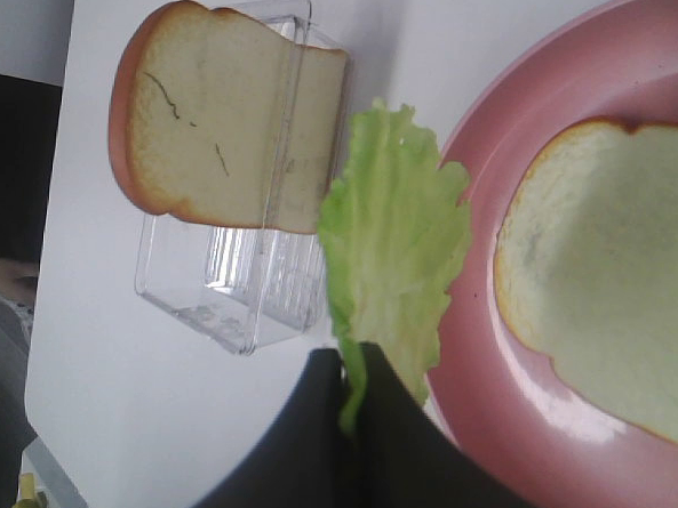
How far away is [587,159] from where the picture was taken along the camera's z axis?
0.220 metres

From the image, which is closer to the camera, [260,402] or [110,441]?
[260,402]

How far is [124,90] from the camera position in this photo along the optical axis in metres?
0.240

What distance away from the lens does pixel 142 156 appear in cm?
24.7

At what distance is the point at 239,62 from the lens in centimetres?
27.5

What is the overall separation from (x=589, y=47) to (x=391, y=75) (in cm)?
11.7

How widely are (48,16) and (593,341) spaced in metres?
0.682

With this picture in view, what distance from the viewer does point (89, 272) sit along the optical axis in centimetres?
57.6

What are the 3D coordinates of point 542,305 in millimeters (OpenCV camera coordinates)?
(82, 21, 233)

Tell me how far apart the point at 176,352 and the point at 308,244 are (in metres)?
0.173

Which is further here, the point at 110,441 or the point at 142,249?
the point at 110,441

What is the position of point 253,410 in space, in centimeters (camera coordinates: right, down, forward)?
(-5.8, 10.5, 38.8)

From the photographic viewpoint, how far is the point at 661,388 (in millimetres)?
204

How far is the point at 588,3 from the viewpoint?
24.4cm

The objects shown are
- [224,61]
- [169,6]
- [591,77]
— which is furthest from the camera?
[224,61]

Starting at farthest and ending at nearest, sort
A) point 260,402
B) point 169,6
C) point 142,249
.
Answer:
1. point 142,249
2. point 260,402
3. point 169,6

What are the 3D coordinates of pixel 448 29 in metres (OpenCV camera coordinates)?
(0.056, -0.115, 0.291)

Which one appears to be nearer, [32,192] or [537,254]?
[537,254]

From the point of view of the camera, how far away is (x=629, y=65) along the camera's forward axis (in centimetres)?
21.9

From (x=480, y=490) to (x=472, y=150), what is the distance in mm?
202

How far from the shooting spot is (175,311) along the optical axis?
0.372 metres

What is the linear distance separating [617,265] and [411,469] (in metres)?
0.168

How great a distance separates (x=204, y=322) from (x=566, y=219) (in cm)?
22.3
